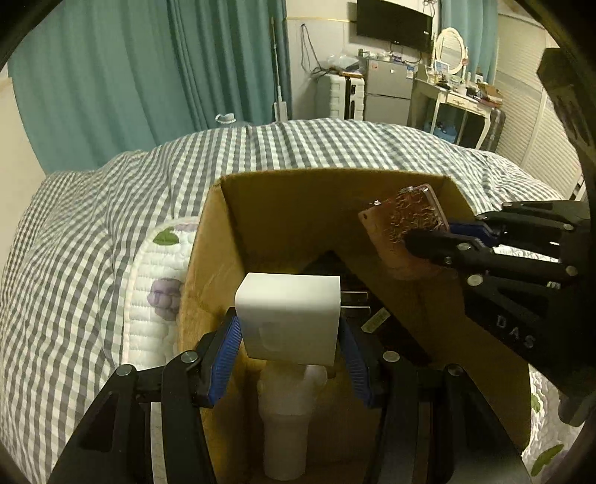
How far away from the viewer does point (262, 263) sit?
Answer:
around 225 mm
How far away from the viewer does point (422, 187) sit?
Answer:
around 112 mm
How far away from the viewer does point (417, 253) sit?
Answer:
around 120 mm
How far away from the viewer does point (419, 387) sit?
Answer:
around 61 mm
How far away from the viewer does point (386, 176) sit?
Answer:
around 148 mm
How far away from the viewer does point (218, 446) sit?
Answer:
around 89 mm
